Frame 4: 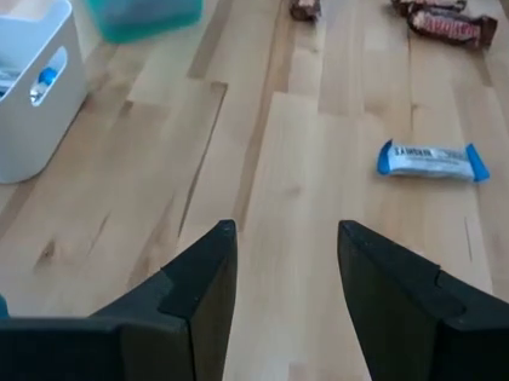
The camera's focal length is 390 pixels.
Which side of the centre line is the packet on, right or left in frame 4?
right
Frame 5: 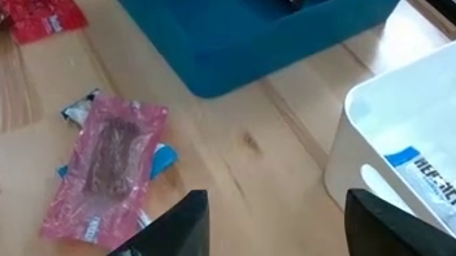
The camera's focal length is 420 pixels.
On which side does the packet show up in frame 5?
left
